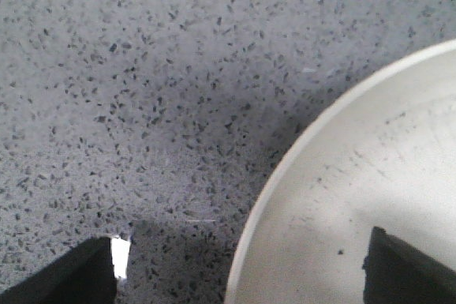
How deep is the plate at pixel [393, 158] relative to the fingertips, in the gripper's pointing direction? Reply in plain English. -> 3.4 cm ahead.
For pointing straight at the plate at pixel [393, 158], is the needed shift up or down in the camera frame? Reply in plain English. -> In the picture, up.
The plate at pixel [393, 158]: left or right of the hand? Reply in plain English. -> Right, judging by the image.
